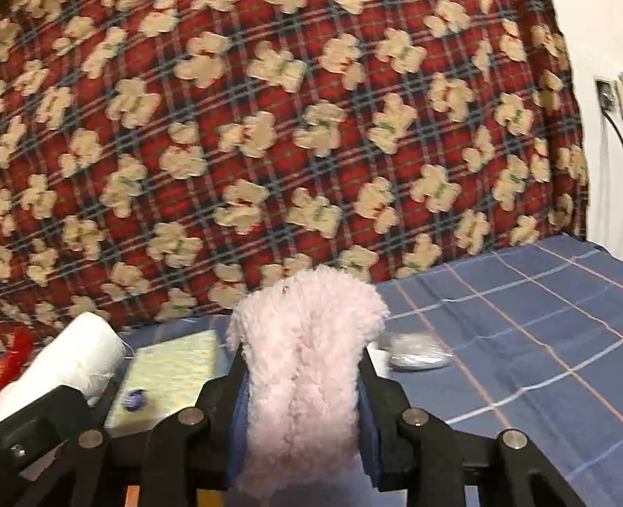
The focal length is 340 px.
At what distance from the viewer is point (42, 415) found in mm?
81

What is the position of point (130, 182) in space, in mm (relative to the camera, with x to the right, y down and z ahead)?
(-243, -98, 404)

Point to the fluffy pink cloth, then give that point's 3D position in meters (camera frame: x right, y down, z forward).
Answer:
(304, 381), at (-0.002, 0.038, 0.095)

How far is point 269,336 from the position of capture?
0.344ft

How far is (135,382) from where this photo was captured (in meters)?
0.26

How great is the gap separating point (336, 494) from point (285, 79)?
449mm

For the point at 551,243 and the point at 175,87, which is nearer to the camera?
the point at 175,87

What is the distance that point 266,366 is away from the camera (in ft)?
0.32

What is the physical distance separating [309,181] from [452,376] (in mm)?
305

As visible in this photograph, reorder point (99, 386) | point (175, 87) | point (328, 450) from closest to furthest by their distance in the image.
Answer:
point (328, 450)
point (99, 386)
point (175, 87)

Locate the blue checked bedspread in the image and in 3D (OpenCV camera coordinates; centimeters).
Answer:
(571, 326), at (27.9, 7.4, 27.6)

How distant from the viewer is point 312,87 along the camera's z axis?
41.1 cm

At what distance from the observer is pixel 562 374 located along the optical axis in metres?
0.22

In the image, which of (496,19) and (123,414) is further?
(496,19)

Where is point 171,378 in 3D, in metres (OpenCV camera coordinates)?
(-0.117, 0.105, 0.255)

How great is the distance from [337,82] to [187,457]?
450 mm

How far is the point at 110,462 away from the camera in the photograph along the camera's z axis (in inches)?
2.27

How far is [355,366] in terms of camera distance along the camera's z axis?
0.323ft

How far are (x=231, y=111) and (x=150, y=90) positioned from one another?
0.12 m
